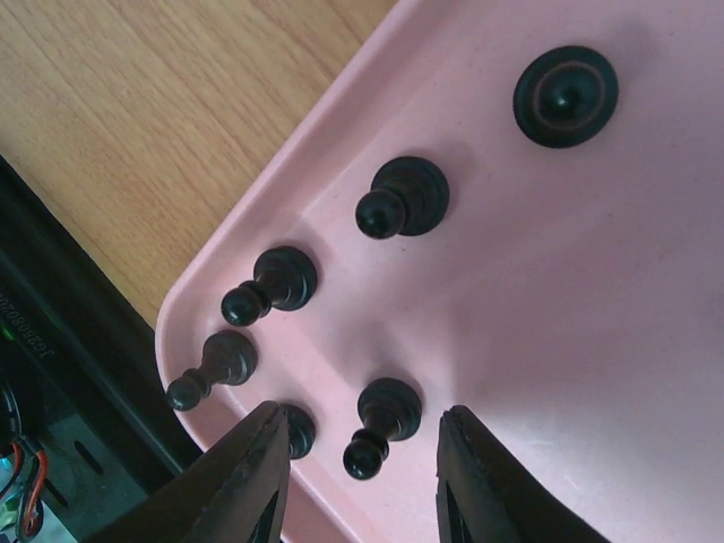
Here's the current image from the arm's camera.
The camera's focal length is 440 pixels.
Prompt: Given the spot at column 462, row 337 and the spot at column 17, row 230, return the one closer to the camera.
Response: the spot at column 462, row 337

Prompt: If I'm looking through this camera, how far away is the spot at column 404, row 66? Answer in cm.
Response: 8.0 centimetres

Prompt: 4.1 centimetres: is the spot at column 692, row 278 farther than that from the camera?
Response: yes

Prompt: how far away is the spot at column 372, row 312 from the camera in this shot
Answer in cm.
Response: 10.3 centimetres

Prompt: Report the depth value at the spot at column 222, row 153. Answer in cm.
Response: 10.7 centimetres

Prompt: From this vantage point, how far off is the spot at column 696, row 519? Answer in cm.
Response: 9.0 centimetres

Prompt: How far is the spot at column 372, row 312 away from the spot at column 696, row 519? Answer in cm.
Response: 7.9 centimetres

